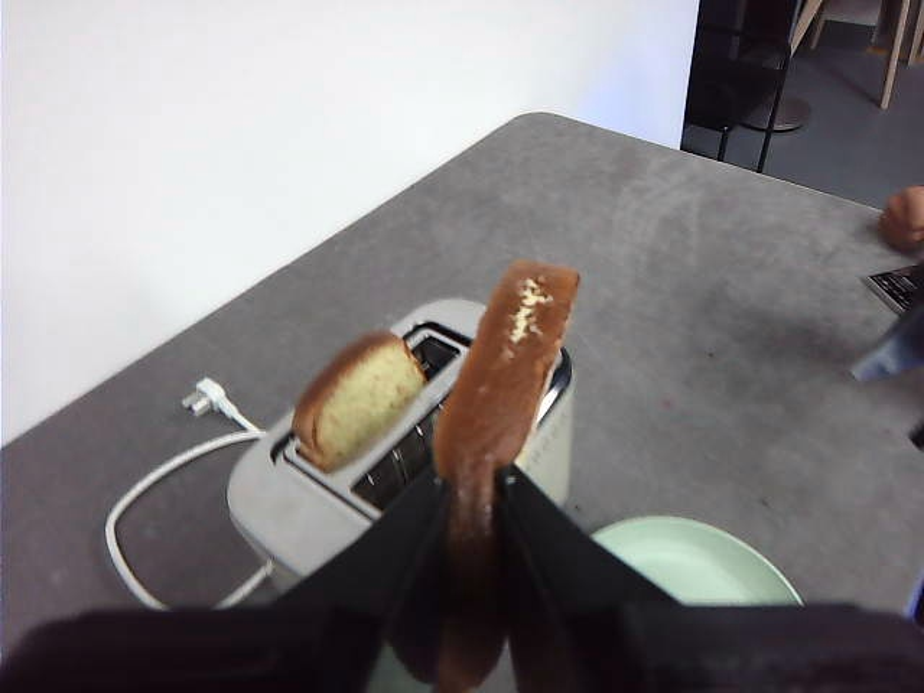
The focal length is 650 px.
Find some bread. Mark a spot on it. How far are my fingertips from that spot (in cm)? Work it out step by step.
Where the fingertips would meet: pixel (472, 479), depth ≈ 13.3 cm
Bread: pixel (373, 378), depth ≈ 45.4 cm
Forward = object depth - fingertip depth = 45.4 - 13.3 = 32.1 cm
Right of the fingertips ≈ -6.9 cm
Down from the fingertips ≈ -0.5 cm
Total distance = √(forward² + right² + down²) = √(32.1² + (-6.9)² + (-0.5)²) = 32.8 cm
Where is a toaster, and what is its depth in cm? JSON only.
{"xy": [299, 513], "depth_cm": 41.3}
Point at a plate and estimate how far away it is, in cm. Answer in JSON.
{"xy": [700, 563], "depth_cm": 54.5}
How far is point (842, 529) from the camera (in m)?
0.567
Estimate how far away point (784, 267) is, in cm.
81.3
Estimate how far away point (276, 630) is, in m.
0.055
